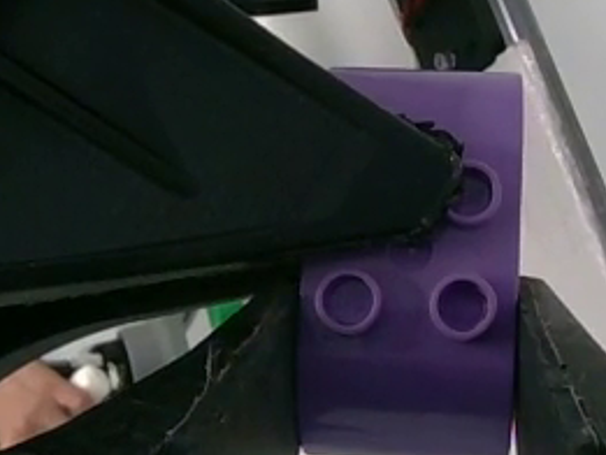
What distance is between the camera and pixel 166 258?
12.5 centimetres

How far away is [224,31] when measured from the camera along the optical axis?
125 mm

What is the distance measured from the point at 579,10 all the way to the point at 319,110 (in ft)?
1.012

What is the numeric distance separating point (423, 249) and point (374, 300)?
0.010 metres

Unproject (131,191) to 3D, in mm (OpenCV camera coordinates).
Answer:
(-22, -5, 126)

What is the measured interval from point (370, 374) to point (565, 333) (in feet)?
0.107

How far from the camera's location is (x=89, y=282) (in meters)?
0.125

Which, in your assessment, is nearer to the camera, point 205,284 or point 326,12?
point 205,284

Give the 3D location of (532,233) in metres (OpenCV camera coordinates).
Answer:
(0.116, 0.003, 0.453)

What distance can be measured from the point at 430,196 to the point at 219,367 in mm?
38

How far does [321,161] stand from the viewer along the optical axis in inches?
4.88

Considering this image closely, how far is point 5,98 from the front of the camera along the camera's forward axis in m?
0.128

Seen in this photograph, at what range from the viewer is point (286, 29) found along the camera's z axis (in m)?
0.747

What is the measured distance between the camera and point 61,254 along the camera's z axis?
126mm

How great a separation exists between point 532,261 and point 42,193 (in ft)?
1.193

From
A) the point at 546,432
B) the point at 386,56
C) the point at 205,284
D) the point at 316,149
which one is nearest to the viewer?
the point at 546,432

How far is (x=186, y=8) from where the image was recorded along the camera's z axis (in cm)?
12.5

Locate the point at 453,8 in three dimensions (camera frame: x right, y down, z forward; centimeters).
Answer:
(8.0, -11.7, 47.6)

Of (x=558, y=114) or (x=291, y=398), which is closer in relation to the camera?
(x=291, y=398)

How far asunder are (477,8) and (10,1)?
0.359m

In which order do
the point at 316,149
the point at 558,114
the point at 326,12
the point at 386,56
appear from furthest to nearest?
the point at 326,12 → the point at 386,56 → the point at 558,114 → the point at 316,149

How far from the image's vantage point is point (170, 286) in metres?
0.172

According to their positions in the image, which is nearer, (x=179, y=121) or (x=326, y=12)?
(x=179, y=121)
